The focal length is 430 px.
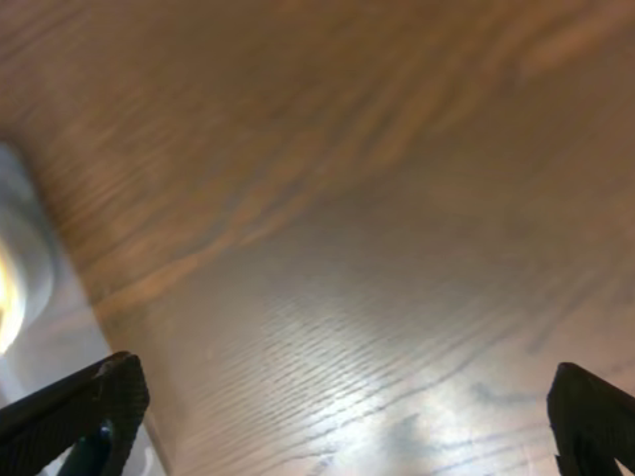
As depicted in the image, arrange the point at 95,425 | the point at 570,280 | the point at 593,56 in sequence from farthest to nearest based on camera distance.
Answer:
the point at 570,280
the point at 593,56
the point at 95,425

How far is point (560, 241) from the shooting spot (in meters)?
0.29

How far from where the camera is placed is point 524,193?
291mm

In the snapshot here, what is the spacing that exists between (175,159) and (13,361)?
212 millimetres

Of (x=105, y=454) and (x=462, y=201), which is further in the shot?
(x=462, y=201)

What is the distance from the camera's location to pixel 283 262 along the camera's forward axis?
31.7cm

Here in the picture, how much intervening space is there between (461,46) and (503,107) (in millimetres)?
49

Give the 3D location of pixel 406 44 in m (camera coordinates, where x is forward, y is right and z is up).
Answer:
(0.279, 0.059, 0.128)

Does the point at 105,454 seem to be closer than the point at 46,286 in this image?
Yes

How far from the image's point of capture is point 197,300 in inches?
12.93

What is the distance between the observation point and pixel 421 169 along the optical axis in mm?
294

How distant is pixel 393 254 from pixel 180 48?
0.668 ft

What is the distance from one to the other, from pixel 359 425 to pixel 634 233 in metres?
0.25

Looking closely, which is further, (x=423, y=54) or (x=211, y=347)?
(x=211, y=347)

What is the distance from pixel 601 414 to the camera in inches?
2.87

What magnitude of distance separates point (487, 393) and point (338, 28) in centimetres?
28.7

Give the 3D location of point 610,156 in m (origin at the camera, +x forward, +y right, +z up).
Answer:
(0.281, 0.201, 0.056)

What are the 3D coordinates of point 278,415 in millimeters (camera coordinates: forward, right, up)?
(342, -30, -141)

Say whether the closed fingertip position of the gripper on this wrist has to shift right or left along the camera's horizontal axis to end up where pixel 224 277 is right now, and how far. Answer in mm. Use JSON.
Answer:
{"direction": "left", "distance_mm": 74}

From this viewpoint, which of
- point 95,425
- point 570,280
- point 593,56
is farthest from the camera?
point 570,280

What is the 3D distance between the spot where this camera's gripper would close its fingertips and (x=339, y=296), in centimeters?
22.4

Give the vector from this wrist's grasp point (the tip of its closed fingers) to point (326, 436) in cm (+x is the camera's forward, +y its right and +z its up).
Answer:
(24.7, 0.2, -12.4)

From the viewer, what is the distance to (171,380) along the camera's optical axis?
344mm

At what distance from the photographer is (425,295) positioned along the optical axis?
1.023 ft

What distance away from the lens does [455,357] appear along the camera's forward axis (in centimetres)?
31.9

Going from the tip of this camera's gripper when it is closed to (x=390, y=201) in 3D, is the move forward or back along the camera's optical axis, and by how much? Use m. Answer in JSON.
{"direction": "forward", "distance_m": 0.206}

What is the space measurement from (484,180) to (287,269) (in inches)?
6.05
